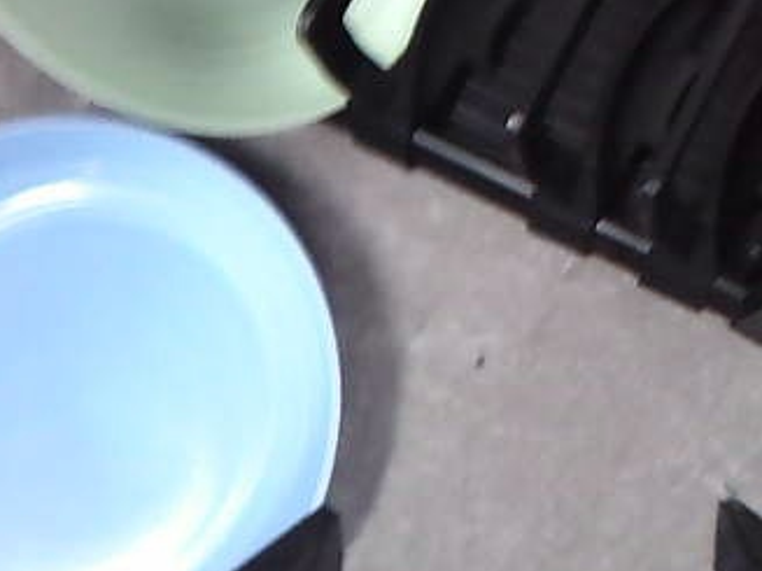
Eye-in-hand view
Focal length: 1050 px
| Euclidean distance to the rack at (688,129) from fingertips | 18.8 centimeters |
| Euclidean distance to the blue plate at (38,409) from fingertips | 29.2 centimeters |
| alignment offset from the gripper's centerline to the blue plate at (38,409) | left 16.6 centimeters and down 9.8 centimeters |
